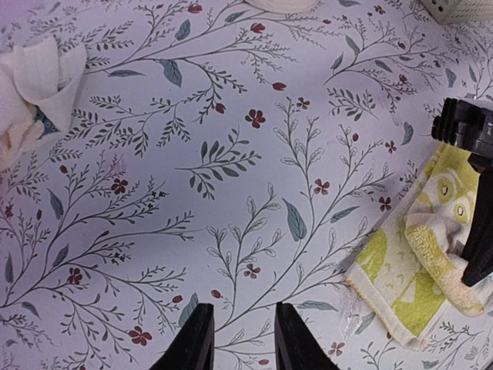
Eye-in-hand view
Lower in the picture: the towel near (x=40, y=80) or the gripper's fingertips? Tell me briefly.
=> In the picture, the gripper's fingertips appear lower than the towel near (x=40, y=80).
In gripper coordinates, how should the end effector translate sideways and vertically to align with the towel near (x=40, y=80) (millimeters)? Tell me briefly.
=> The gripper should go 213 millimeters left and 95 millimeters up.
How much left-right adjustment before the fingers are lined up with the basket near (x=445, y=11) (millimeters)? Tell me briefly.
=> Probably 280 millimeters right.
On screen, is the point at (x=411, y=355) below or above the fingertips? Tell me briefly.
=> In the image, the point at (x=411, y=355) is below the fingertips.
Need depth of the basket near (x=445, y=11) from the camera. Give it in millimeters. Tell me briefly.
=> I'd estimate 237 millimeters.
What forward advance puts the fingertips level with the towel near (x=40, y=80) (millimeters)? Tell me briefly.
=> Close to 165 millimeters.
